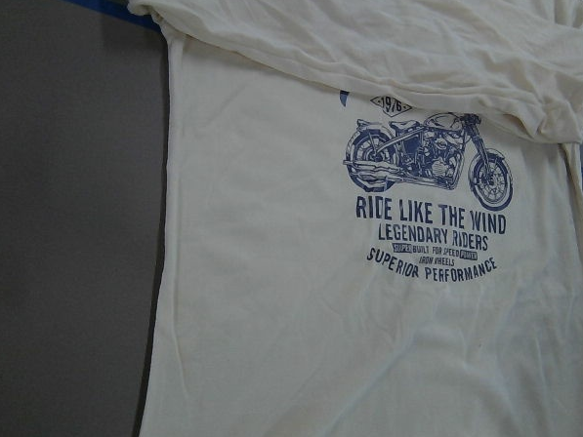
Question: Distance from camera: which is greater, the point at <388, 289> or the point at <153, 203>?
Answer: The point at <388, 289> is further away.

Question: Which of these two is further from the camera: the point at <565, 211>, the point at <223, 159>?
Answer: the point at <565, 211>

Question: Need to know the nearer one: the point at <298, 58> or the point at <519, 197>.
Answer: The point at <298, 58>, it seems.

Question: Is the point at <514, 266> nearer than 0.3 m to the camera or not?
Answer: No

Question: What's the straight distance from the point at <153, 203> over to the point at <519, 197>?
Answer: They're about 0.319 m apart.

